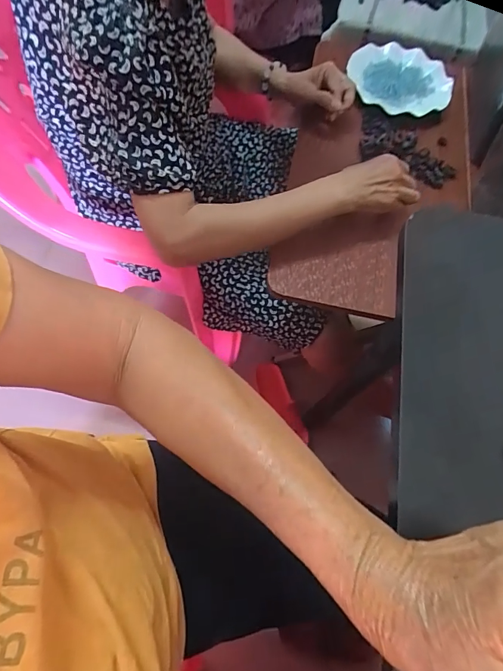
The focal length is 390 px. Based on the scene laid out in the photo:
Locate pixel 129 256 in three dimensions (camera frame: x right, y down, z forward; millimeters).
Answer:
(-184, -119, 596)

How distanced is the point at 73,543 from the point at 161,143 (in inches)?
16.11

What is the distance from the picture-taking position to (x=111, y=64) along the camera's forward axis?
0.40 m

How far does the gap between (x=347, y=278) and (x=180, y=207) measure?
0.24 m

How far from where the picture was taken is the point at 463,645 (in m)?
0.14

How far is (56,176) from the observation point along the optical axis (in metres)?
0.70

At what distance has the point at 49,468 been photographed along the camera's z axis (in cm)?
27.4

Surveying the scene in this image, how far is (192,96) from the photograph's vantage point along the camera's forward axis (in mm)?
574

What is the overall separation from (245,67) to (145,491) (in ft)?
2.41

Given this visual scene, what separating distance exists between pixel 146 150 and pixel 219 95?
1.493ft

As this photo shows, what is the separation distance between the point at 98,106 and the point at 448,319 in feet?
1.61

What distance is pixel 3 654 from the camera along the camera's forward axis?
16.5 centimetres

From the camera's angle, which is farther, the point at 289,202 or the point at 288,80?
the point at 288,80

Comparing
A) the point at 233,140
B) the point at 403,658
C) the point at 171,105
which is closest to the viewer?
the point at 403,658

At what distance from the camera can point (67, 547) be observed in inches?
9.00

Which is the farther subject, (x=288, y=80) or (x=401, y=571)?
(x=288, y=80)

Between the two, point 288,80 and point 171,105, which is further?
point 288,80

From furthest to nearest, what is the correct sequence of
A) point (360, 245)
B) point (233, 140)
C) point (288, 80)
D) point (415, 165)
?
1. point (233, 140)
2. point (288, 80)
3. point (415, 165)
4. point (360, 245)

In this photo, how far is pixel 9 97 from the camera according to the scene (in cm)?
65.0

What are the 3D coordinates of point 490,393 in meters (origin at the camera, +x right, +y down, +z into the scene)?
(0.289, 0.069, 0.476)

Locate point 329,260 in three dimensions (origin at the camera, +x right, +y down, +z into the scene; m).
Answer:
(0.111, -0.107, 0.559)

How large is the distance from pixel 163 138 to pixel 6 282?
1.111 feet

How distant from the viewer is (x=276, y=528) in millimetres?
206
